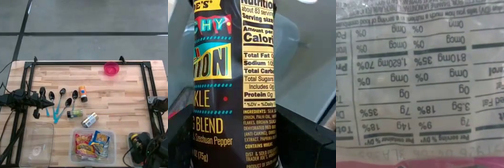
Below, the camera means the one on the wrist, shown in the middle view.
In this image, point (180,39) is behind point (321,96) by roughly 1 inch.
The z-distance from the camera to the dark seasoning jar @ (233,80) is 3 inches.
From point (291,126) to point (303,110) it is 3 inches.
